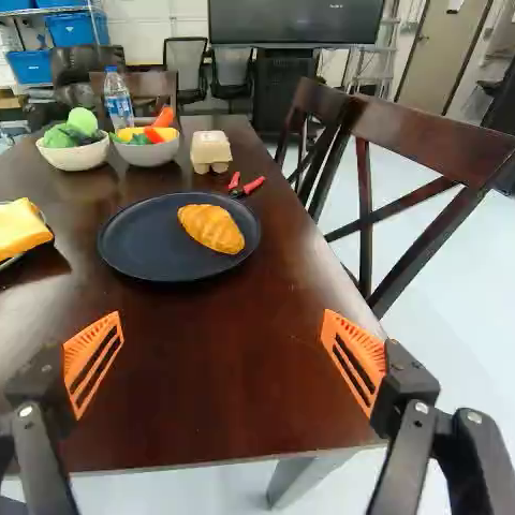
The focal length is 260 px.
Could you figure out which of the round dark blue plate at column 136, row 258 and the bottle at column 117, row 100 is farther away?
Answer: bottle
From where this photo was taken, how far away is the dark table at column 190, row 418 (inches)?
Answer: 8.7
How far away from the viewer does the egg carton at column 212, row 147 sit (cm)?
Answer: 59.2
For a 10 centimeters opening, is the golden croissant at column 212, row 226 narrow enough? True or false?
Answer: True.
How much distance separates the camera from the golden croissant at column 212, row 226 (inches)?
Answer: 15.0
